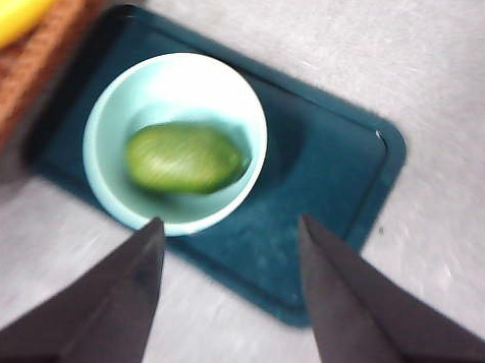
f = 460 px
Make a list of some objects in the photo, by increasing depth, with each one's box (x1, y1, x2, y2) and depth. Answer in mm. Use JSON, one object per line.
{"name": "green avocado", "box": [125, 122, 247, 194], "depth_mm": 302}
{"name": "dark teal tray", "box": [28, 6, 406, 325], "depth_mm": 338}
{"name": "light green bowl", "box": [84, 53, 267, 236], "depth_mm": 338}

